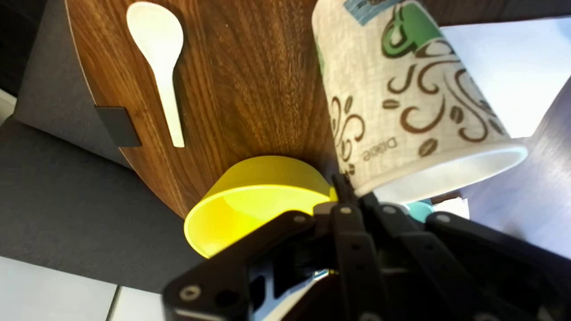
Out of the spot at (380, 216) and the spot at (328, 117), which is closer in? Answer: the spot at (380, 216)
The spot at (68, 219) is how far from the camera? Answer: about 1172 mm
How far does the camera sit from the spot at (195, 116)? Answer: about 302 mm
The spot at (299, 27) vs the spot at (23, 28): is the first one nearer the camera? Answer: yes
Find the depth of the spot at (11, 123). Answer: about 1172 mm
Kindly provide the distance between the spot at (68, 219) and the spot at (299, 27). Answer: about 1264 mm
